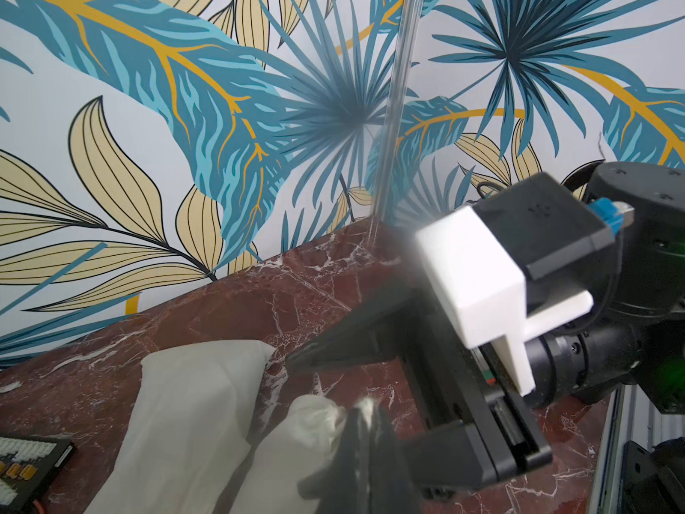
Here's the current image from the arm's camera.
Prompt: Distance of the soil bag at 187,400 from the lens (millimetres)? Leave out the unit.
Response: 378

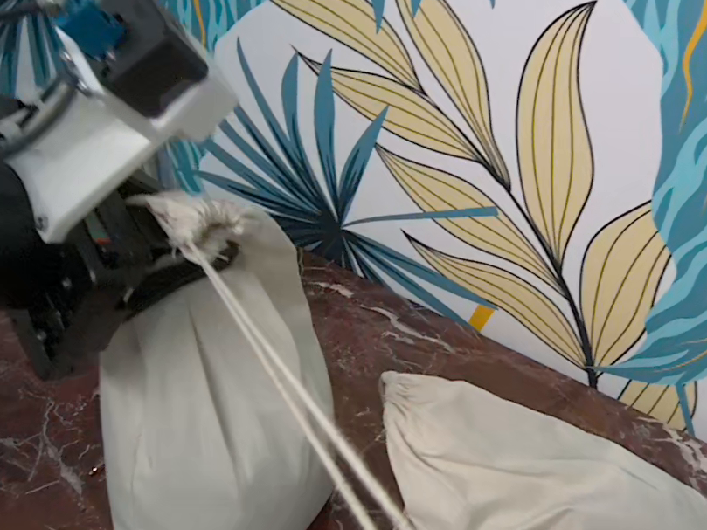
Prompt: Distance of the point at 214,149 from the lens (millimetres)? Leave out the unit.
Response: 860

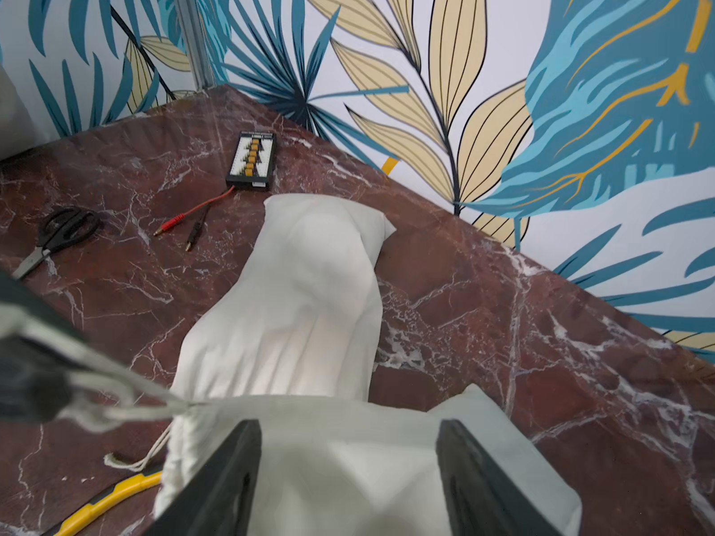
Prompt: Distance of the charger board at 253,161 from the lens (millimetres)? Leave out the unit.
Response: 507

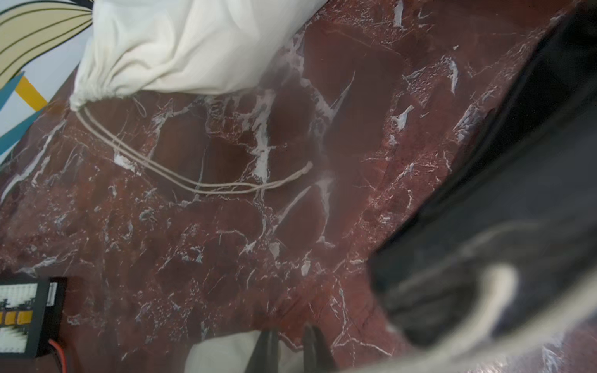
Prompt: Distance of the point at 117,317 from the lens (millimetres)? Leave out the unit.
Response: 245

